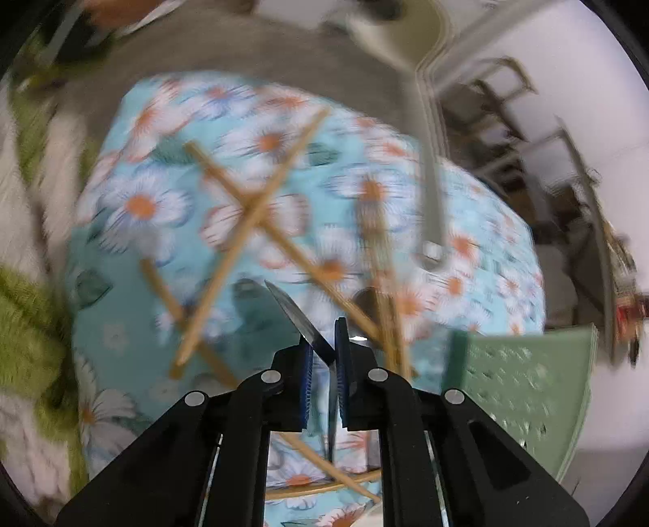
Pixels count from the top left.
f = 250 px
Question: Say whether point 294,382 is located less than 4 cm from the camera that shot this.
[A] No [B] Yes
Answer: [A]

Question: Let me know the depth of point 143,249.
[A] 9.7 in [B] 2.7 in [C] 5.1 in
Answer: [C]

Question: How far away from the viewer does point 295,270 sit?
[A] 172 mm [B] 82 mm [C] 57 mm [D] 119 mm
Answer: [A]

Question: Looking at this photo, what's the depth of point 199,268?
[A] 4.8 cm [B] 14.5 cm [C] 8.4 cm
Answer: [B]

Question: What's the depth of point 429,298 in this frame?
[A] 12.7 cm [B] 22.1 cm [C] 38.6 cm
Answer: [B]

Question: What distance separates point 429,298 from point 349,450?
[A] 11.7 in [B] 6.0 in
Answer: [B]

